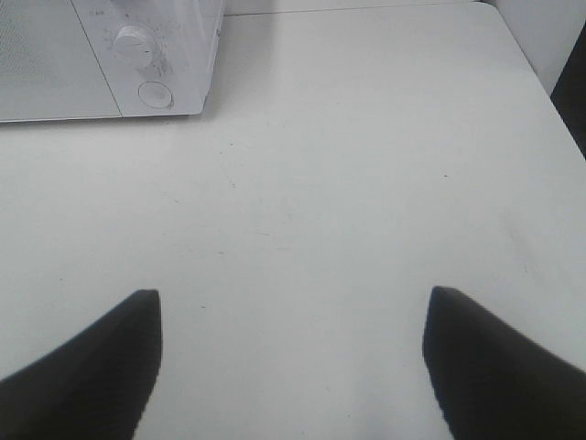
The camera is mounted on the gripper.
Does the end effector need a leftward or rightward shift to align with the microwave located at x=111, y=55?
left

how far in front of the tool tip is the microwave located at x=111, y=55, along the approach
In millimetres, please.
387

